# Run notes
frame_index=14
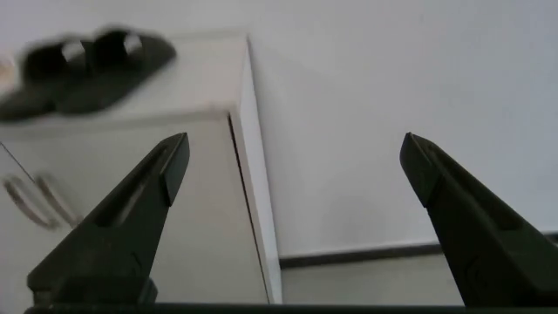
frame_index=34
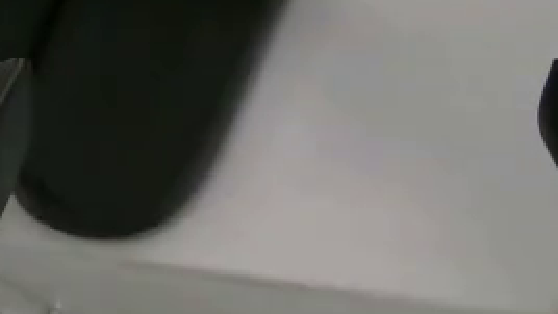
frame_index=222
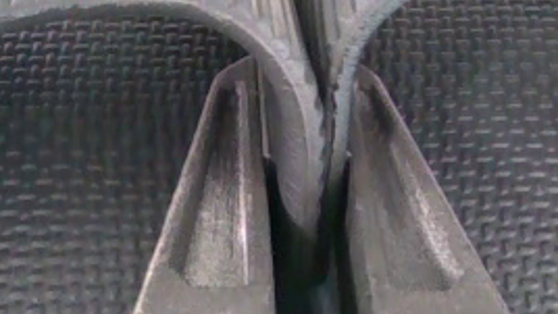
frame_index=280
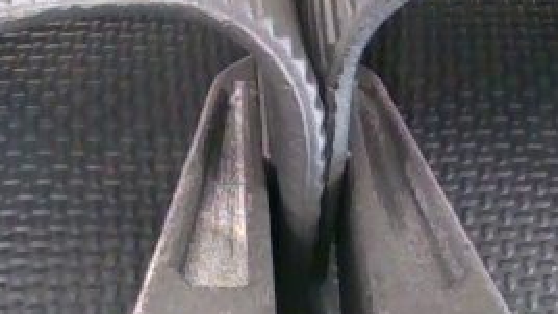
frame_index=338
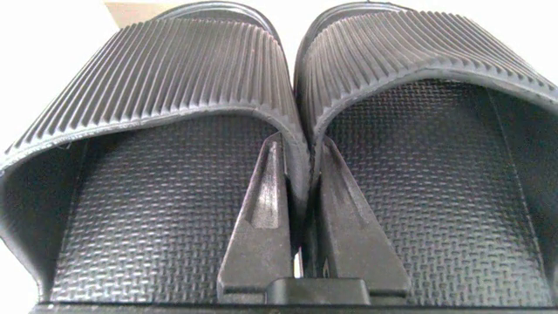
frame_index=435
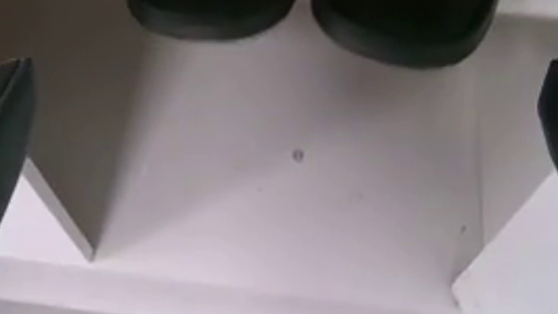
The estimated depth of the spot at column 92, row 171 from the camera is 49 cm.
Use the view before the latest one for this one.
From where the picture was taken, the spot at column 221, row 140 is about 14 cm away.
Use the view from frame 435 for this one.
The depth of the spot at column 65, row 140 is 50 cm.
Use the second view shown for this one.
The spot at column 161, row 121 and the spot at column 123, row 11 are 6 cm apart.
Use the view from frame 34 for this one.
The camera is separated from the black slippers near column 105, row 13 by 28 cm.
